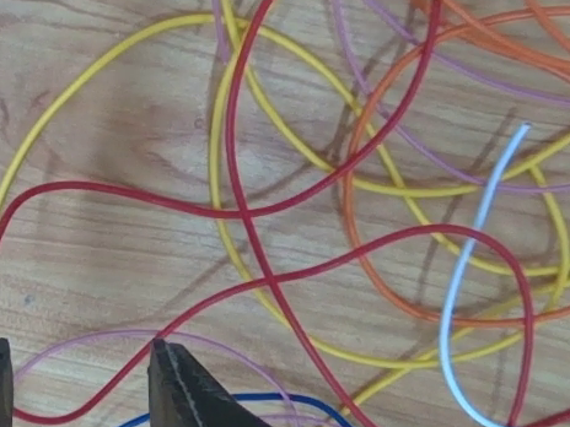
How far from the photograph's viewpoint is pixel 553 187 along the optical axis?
0.686ft

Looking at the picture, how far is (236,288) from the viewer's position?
0.199m

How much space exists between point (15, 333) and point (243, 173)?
70 mm

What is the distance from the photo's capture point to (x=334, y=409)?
0.714 ft

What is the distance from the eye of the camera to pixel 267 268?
0.198m

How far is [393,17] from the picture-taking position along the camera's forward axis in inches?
7.35

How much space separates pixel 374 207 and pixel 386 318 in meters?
0.030

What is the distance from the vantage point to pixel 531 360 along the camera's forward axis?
228 mm

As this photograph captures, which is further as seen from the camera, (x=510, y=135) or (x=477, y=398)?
(x=477, y=398)

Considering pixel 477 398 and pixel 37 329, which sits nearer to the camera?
pixel 37 329

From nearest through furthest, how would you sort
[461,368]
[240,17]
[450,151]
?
1. [240,17]
2. [450,151]
3. [461,368]

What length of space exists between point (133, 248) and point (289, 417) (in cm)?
6.5

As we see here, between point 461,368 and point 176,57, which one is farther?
point 461,368

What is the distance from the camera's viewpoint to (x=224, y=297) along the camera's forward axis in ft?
0.656

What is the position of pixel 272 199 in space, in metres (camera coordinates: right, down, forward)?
(-0.004, -0.003, 0.196)

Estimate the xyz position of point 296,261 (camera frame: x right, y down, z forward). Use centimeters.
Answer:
(0.2, 1.2, 20.3)

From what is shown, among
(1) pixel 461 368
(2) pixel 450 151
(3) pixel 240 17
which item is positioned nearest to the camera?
(3) pixel 240 17

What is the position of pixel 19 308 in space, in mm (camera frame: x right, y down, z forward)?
(-66, 24, 190)

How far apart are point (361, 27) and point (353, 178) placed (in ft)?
0.110

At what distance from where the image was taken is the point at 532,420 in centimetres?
23.5

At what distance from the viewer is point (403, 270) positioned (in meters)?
0.210
